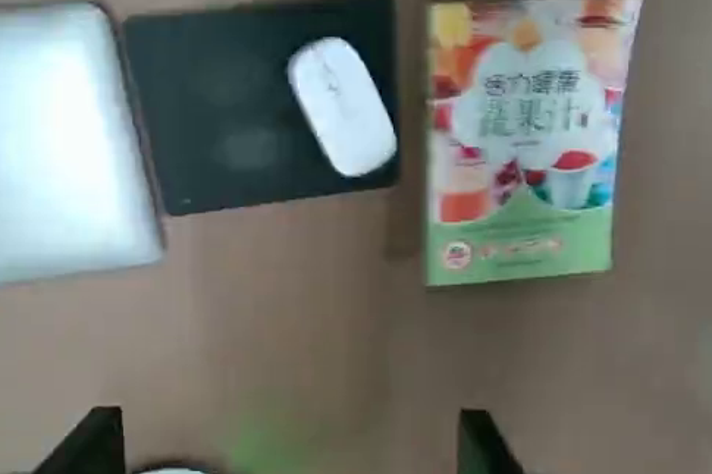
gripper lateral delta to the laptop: left: 0.250 metres
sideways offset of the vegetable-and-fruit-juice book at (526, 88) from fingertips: right: 0.172 metres
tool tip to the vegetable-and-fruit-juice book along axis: 0.345 metres
